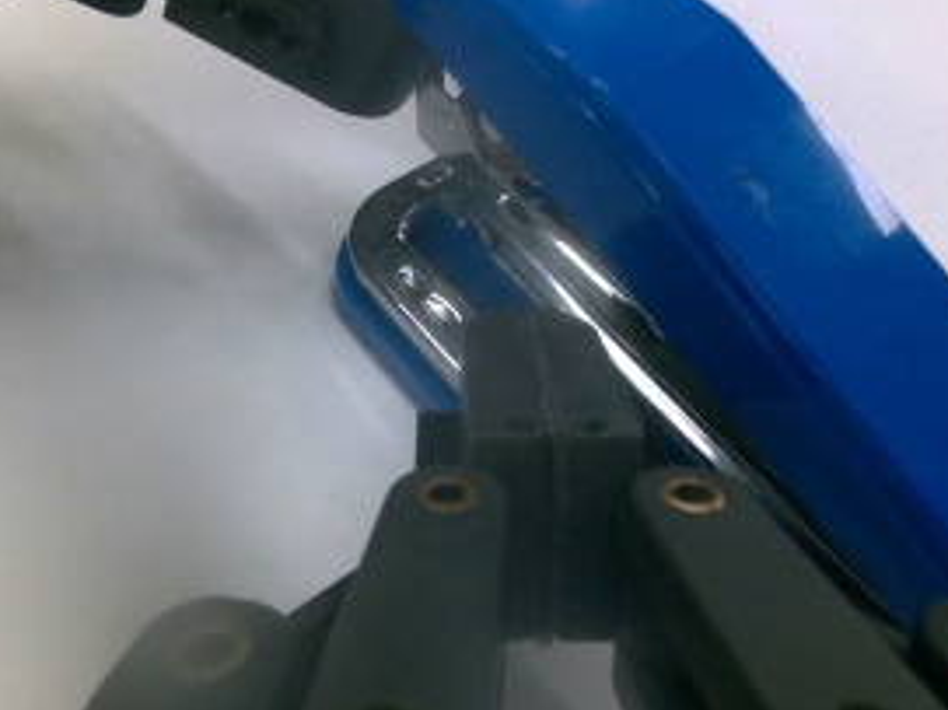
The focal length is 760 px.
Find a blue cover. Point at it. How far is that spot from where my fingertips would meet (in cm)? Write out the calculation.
Where the fingertips would meet: pixel (513, 368), depth ≈ 11.2 cm
Blue cover: pixel (946, 473), depth ≈ 7.4 cm
Forward = object depth − fingertip depth = 7.4 − 11.2 = -3.8 cm
Right of the fingertips ≈ 3.9 cm
Down from the fingertips ≈ 0.8 cm
Total distance = √(forward² + right² + down²) = √((-3.8)² + 3.9² + 0.8²) = 5.5 cm
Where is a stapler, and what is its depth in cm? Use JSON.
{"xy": [641, 197], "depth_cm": 8.4}
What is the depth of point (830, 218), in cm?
8.3
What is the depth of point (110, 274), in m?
0.147
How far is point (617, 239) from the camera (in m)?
0.088
